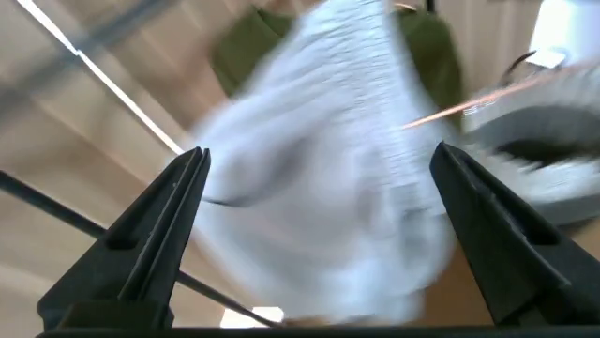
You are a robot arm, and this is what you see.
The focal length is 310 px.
Prompt: Farther one, the point at column 37, row 29 or the point at column 16, row 211?
Response: point at column 16, row 211

Prompt: Farther one, the point at column 590, row 204 or the point at column 137, row 27?
Response: point at column 590, row 204

Prompt: Farther one, the point at column 52, row 55 or the point at column 557, row 208?
Response: point at column 557, row 208

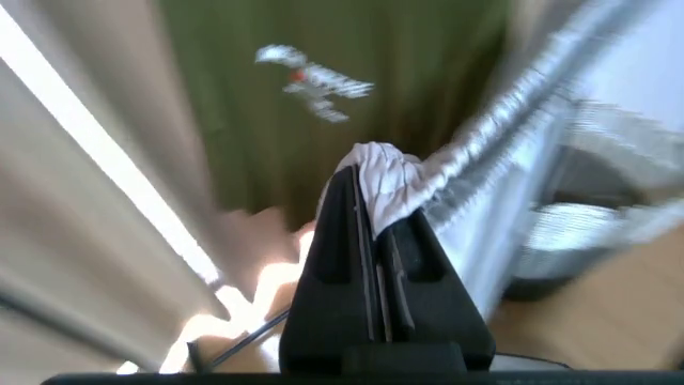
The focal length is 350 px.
Prompt: Farther one, the point at column 271, row 121 or the point at column 167, row 213?
Response: point at column 167, row 213

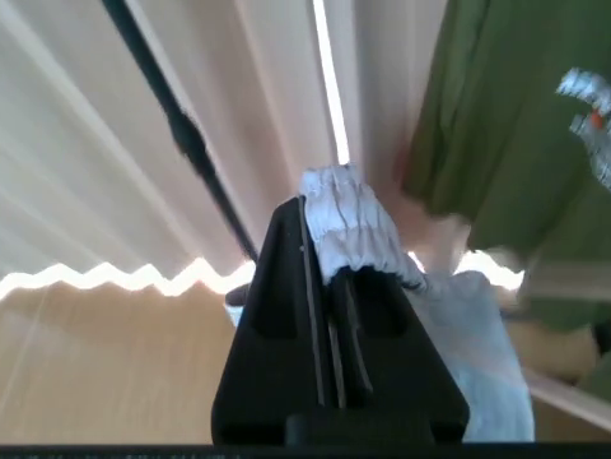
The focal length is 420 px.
Prompt: Farther one, the point at column 606, row 214 or the point at column 392, row 133?
Response: point at column 392, row 133

